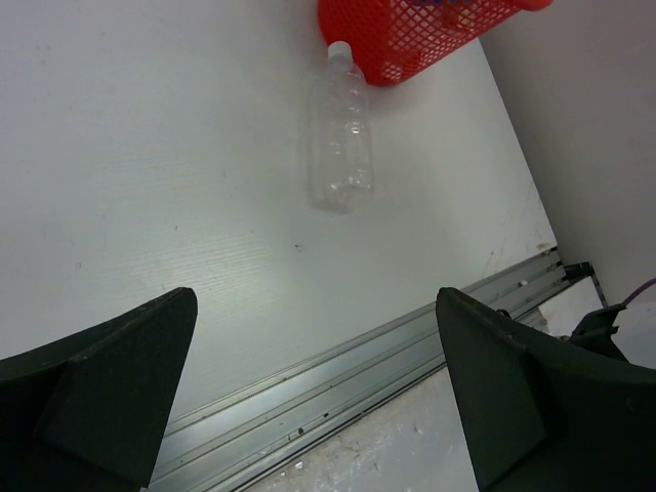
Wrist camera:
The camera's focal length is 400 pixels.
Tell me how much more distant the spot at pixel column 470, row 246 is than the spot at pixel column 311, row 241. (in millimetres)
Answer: 149 mm
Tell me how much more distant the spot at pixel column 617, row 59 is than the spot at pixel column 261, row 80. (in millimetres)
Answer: 196 mm
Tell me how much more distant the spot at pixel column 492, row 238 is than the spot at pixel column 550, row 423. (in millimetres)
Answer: 554 mm
